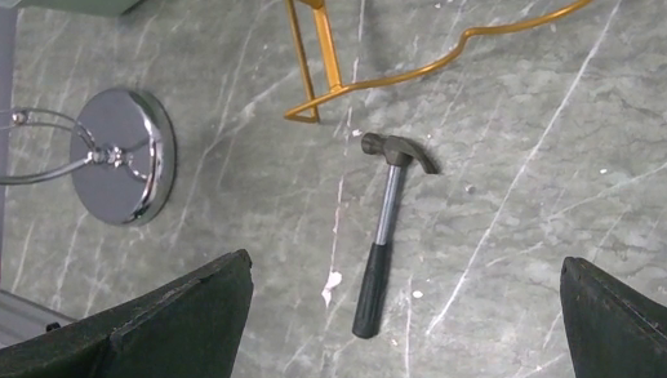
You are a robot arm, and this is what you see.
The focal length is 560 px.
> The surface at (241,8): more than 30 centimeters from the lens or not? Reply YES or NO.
YES.
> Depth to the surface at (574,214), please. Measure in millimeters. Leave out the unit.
371
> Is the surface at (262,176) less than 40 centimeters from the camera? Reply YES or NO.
NO.
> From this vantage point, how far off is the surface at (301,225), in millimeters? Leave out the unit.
509
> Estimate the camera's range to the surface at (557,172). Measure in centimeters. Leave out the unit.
37.7
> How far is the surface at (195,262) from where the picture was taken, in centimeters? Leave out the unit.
58.5
